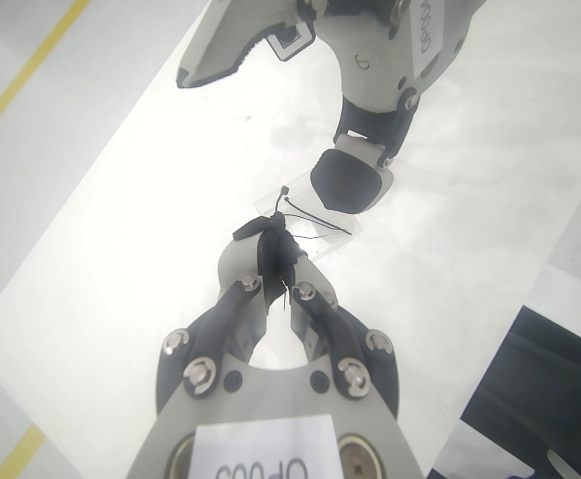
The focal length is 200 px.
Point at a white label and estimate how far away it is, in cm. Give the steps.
Location: (297, 448)
Endpoints: (194, 446), (337, 446)
Size in pixels = 337 − 194 = 143 px
Actual size ≈ 3.3 cm
Depth = focal length × actual size ÷ size in pixels = 200 × 3.3 ÷ 143 = 4.6 cm
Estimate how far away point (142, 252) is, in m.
0.29
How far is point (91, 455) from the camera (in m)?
0.26
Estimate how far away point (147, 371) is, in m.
0.27
